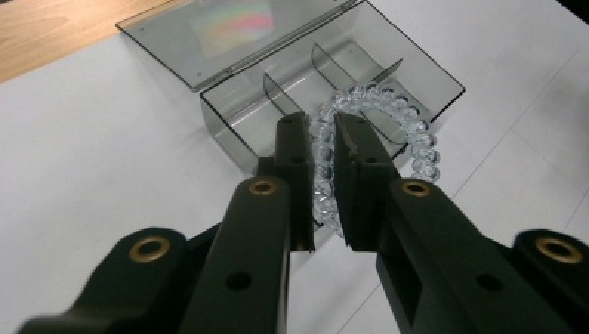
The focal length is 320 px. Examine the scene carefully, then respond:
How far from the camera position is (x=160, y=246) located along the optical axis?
66 mm

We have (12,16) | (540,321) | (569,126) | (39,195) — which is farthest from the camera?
(569,126)

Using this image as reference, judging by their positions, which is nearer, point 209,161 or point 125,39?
point 209,161

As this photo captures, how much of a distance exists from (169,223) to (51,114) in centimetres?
12.5

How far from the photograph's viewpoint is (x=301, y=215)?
90 mm

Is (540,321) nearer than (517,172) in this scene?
Yes

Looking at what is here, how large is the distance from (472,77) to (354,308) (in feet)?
0.897

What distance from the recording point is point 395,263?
0.268ft

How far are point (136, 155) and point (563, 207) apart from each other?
1.244ft

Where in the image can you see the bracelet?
(400, 142)

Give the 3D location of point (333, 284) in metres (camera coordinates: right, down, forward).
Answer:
(0.028, 0.085, 0.229)

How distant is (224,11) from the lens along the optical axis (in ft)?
1.029

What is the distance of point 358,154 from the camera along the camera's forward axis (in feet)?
0.301

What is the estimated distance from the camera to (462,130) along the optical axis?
31.0 cm

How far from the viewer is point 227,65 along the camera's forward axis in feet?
0.941

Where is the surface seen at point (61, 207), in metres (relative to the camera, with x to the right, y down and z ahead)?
(-0.157, 0.028, 0.217)

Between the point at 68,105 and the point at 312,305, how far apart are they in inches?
9.29

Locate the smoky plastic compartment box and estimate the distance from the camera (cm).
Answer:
[431, 76], 28.4 cm

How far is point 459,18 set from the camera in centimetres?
37.8
